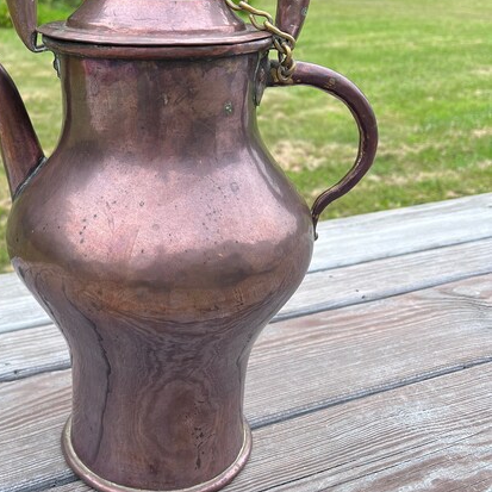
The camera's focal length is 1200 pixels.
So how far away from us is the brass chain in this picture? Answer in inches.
28 inches
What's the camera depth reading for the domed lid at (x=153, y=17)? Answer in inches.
26 inches
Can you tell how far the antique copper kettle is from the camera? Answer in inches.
27 inches
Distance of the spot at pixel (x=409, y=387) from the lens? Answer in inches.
33 inches
